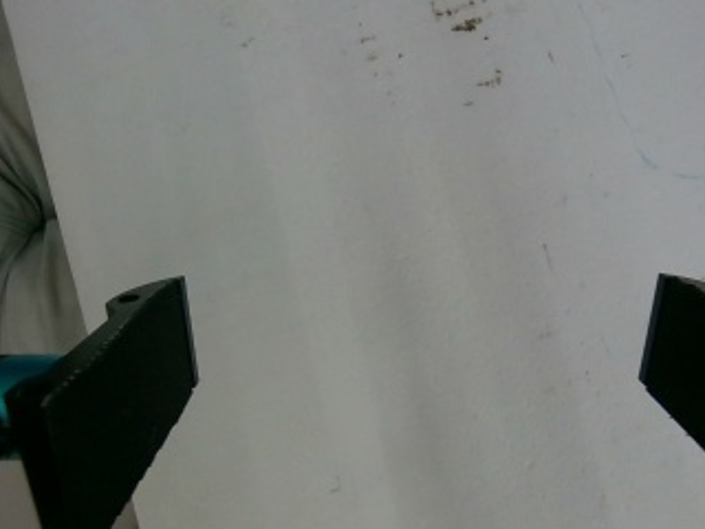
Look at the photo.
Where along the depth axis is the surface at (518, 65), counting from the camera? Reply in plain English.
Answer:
The depth is 25.0 centimeters.
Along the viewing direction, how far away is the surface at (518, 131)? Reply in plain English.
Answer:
Around 24.7 centimeters.
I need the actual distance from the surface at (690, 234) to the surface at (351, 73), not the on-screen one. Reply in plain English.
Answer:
19.5 centimeters or so.
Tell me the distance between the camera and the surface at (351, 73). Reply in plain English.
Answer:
Somewhere near 25.3 centimeters.
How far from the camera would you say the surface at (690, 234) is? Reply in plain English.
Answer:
Estimated at 24.0 centimeters.
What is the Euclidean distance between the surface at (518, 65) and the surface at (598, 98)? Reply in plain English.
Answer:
The distance is about 4.5 centimeters.
